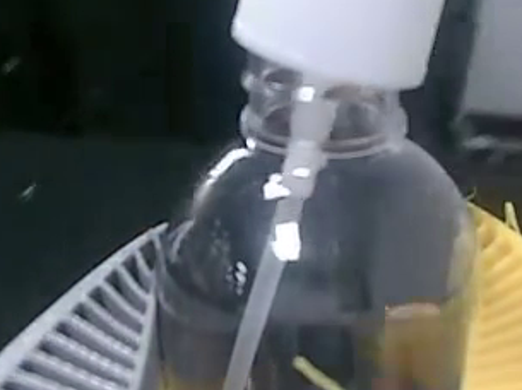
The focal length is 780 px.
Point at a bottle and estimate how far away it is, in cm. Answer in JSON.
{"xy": [373, 291], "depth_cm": 9.2}
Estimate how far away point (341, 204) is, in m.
0.094
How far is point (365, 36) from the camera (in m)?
0.088
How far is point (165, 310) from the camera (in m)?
0.101
